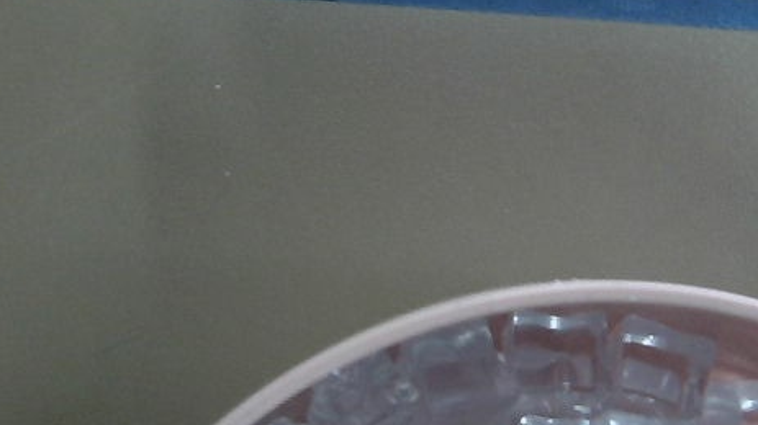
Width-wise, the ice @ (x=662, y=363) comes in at 2.4 centimeters.
